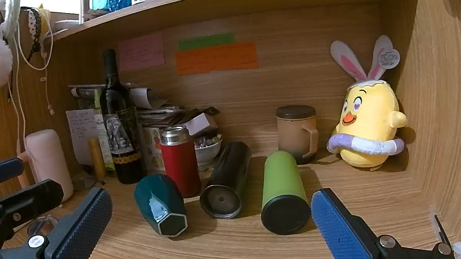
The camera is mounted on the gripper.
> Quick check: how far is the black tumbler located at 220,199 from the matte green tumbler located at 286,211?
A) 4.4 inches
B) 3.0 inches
A
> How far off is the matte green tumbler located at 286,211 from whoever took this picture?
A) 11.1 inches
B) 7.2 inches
A
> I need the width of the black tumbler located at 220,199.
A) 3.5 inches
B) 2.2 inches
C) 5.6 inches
B
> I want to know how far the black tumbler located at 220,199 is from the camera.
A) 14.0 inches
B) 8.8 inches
A
